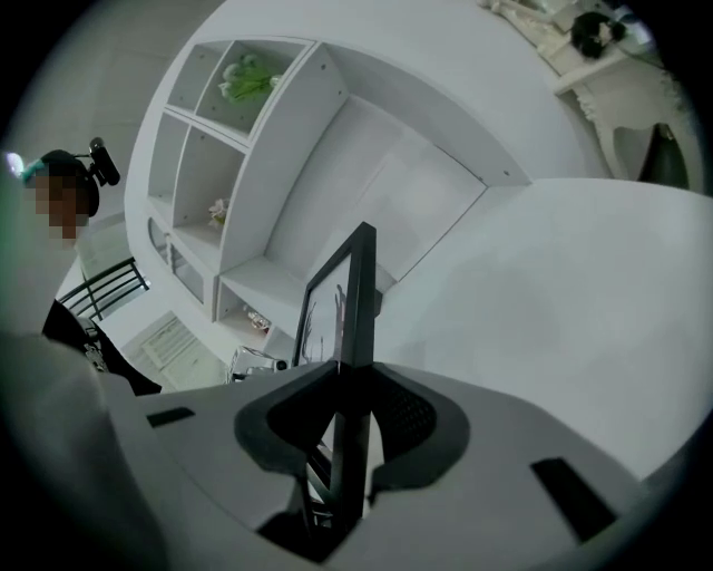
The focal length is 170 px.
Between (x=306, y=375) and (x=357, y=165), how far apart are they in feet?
1.882

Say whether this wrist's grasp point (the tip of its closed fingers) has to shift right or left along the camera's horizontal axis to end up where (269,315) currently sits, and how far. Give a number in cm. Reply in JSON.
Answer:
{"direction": "left", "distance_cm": 28.1}

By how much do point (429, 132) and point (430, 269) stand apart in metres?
0.373

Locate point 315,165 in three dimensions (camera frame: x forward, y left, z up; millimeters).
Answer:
(494, 142, 394)

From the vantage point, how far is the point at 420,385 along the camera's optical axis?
70 millimetres

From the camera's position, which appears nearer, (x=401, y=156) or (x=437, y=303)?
(x=437, y=303)

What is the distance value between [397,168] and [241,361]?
0.596m

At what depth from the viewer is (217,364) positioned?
3314 millimetres

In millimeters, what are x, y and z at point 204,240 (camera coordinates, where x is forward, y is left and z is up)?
(510, 598, 163)

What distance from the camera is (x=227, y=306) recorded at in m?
0.617

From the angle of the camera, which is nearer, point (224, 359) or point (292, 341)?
point (292, 341)

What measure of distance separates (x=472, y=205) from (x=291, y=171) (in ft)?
1.843

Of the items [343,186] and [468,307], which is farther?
[343,186]

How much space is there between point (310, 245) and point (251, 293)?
278mm

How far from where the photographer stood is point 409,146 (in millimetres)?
411

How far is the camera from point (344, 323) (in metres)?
0.114

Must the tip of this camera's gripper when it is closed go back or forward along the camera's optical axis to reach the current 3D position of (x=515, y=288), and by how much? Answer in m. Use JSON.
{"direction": "forward", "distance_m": 0.053}

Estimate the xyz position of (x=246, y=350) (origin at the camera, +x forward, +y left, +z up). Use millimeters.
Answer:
(229, 177, -109)

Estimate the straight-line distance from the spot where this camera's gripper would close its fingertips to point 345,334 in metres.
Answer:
0.019

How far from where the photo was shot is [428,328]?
0.880ft

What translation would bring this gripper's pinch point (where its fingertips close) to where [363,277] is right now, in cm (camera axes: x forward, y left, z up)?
(0.8, -1.1, 5.7)

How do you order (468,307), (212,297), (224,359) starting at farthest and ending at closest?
(224,359), (212,297), (468,307)

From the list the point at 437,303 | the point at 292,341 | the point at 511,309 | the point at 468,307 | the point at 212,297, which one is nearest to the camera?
the point at 511,309

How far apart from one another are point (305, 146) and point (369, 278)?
0.546 meters

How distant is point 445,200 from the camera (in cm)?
43.0

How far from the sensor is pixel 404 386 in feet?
0.234

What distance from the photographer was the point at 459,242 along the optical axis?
1.171ft
